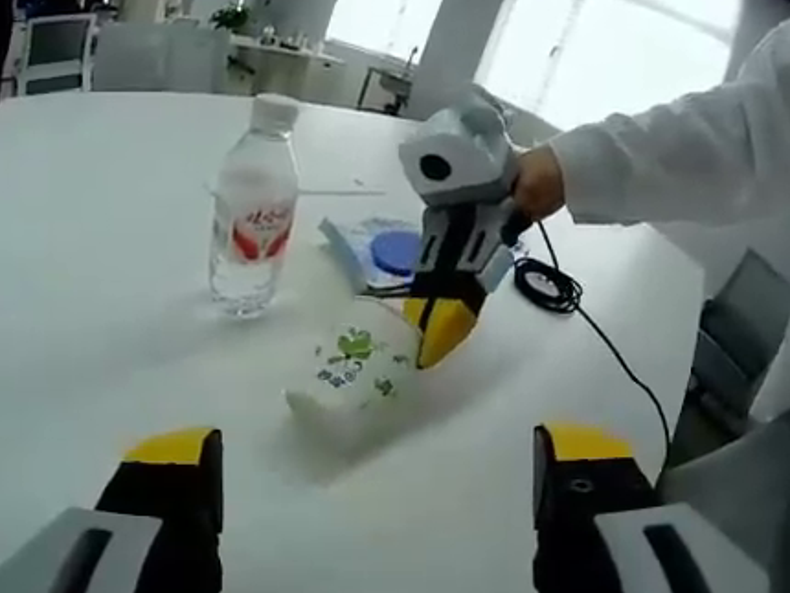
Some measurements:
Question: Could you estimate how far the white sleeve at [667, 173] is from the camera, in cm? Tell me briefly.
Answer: The depth of the white sleeve at [667, 173] is 24.9 centimetres.

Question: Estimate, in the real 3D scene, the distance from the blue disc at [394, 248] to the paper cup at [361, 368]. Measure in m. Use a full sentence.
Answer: The blue disc at [394, 248] and the paper cup at [361, 368] are 0.255 metres apart.

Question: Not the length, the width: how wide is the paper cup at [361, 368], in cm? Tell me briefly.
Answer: The paper cup at [361, 368] has a width of 6.1 centimetres.

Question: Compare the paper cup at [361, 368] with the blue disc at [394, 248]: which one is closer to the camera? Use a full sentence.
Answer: Of the paper cup at [361, 368] and the blue disc at [394, 248], the one in front from the camera's view is the paper cup.

